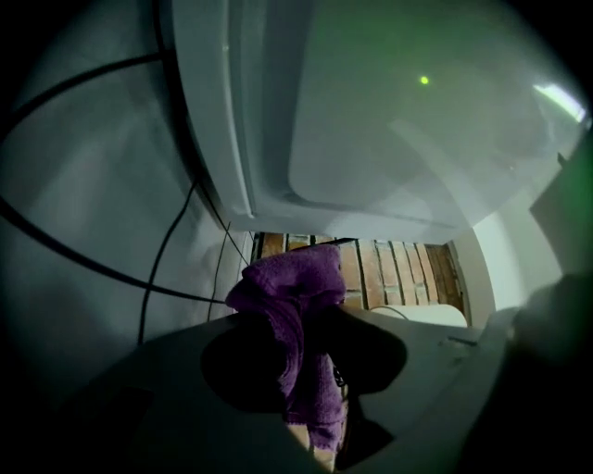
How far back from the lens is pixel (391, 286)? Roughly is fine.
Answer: About 30cm from the camera.
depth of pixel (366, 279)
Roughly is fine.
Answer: Somewhere near 30cm.
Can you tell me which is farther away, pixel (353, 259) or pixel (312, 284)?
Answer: Pixel (353, 259) is further away.
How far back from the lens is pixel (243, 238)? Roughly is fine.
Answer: 21cm.
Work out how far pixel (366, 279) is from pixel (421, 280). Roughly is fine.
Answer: Close to 20cm.
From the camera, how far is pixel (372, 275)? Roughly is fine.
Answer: Roughly 31cm.
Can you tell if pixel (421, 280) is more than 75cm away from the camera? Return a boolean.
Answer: false
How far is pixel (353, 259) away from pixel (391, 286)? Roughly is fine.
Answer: Straight line: 12cm.
